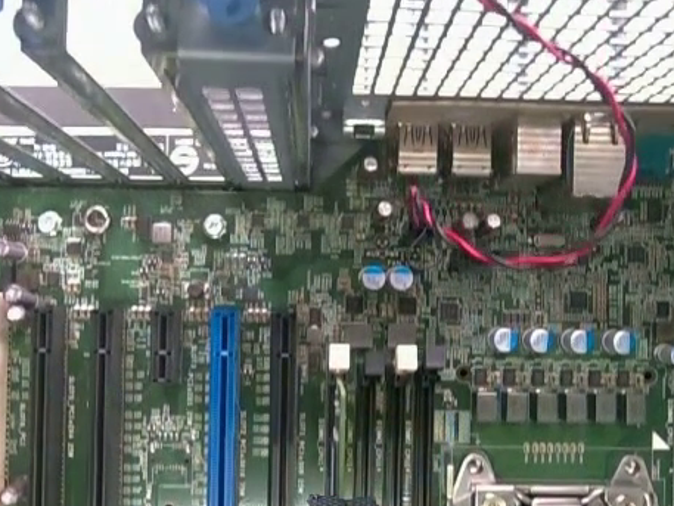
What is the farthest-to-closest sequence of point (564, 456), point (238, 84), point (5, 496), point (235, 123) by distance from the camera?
point (564, 456) > point (5, 496) > point (235, 123) > point (238, 84)

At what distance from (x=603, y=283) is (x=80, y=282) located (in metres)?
0.187

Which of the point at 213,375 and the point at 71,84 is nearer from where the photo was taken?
the point at 71,84

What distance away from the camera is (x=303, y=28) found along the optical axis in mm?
101

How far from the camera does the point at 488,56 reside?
0.488 ft

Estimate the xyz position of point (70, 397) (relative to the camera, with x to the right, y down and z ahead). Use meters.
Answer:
(-0.094, 0.051, 0.197)

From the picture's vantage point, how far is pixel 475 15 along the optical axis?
128 millimetres

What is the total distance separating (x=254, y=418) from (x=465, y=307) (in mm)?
84

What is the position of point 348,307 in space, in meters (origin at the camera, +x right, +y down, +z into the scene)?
(0.004, 0.019, 0.205)

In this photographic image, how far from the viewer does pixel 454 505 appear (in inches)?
7.78

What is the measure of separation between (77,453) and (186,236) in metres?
0.086

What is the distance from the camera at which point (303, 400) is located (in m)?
0.201

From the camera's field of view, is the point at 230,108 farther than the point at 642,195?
No

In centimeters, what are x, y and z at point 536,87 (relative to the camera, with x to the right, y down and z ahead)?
(5.6, -4.6, 16.9)

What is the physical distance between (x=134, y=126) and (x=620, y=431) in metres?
0.189

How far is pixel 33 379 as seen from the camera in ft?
0.630

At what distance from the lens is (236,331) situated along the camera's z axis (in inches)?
7.69

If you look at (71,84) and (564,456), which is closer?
(71,84)

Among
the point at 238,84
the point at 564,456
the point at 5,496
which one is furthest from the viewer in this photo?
the point at 564,456

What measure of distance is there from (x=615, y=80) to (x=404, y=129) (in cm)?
6.3

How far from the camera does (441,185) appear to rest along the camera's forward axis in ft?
0.692

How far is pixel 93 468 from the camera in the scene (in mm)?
192

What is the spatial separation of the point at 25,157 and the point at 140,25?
0.094 metres
